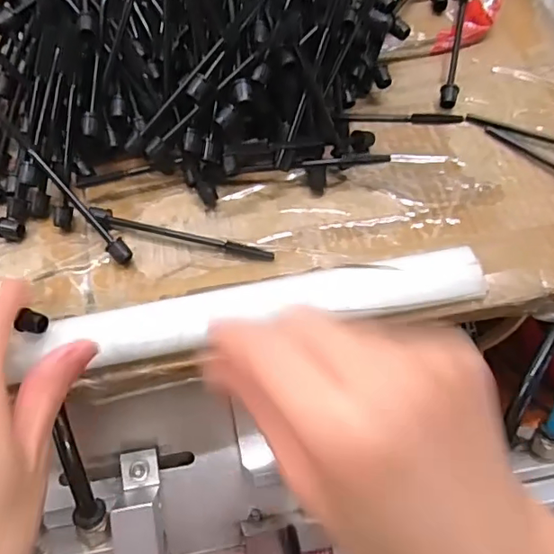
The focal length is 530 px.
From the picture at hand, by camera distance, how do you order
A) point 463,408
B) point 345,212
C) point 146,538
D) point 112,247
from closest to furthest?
1. point 463,408
2. point 146,538
3. point 112,247
4. point 345,212

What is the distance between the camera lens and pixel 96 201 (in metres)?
0.289

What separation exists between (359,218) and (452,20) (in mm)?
167

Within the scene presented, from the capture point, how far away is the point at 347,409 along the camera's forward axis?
13.9 centimetres

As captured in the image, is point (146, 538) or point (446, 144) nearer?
point (146, 538)

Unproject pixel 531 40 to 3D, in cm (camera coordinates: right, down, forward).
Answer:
(16.8, -15.7, 36.3)

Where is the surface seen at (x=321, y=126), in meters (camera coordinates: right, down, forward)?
(0.024, -0.082, 0.291)

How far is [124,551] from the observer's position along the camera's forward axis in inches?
9.17

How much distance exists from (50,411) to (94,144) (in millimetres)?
158

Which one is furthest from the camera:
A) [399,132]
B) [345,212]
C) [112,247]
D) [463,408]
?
[399,132]

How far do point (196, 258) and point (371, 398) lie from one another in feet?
0.516

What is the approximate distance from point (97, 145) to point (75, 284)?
85mm

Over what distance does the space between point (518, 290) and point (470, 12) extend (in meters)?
0.191

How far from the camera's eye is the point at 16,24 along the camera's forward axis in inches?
10.72

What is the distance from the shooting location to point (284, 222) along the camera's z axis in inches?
11.36

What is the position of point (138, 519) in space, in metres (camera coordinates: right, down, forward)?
(-0.063, 0.109, 0.236)

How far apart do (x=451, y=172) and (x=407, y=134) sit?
3.5cm

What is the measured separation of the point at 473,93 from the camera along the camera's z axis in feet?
1.114

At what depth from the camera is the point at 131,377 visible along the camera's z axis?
9.65 inches

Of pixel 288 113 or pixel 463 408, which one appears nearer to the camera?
pixel 463 408

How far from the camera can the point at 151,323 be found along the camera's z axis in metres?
0.242

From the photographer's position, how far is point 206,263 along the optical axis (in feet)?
0.899

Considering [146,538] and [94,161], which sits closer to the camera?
[146,538]
